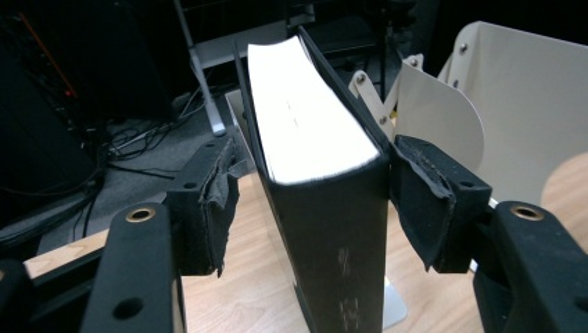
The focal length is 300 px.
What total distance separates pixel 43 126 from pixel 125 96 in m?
0.47

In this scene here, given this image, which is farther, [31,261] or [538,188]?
[31,261]

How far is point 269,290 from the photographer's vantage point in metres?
0.29

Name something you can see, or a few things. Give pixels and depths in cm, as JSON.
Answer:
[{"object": "black book", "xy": [326, 208], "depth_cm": 9.4}]

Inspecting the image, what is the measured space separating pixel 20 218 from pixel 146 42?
95.7 centimetres

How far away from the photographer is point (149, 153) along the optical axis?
1.61 metres

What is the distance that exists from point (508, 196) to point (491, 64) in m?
0.14

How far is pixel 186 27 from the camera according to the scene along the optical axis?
158.5 cm

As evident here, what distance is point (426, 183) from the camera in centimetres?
7.8

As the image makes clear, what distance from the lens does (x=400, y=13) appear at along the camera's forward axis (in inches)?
67.48

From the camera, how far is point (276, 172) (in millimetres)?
92

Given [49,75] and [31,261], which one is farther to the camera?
[49,75]

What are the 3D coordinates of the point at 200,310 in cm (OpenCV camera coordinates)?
(-8.8, 13.4, 28.1)

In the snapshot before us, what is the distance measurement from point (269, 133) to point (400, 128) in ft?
0.78

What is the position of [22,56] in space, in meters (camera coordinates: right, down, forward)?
(-1.213, -0.495, 1.338)

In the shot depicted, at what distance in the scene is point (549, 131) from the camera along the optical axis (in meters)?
0.25

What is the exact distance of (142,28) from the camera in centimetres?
134.0
